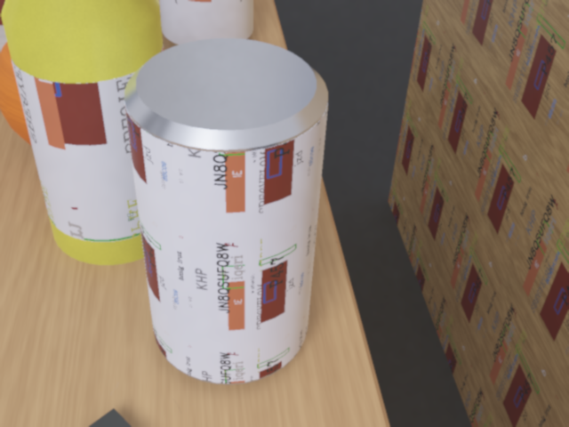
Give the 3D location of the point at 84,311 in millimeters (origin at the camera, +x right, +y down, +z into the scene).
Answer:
(-88, 43, 309)

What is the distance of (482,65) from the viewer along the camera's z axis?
981 millimetres

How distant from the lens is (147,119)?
211 millimetres

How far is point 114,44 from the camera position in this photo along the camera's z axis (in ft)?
0.86

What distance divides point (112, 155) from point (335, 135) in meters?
1.42

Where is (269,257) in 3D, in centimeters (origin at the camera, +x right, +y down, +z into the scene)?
(-0.5, 1.5, 23.8)

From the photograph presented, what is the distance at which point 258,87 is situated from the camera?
22.3 centimetres

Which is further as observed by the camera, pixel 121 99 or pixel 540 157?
pixel 540 157

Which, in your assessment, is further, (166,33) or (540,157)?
(540,157)

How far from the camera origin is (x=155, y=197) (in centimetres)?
22.6

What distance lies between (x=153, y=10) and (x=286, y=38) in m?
1.83

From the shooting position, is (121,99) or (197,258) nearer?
(197,258)

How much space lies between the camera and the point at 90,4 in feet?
0.84

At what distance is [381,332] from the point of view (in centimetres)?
123.0

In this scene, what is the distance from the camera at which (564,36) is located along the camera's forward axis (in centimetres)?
76.1

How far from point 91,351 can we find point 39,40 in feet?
0.41

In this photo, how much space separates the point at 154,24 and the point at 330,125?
1457 millimetres
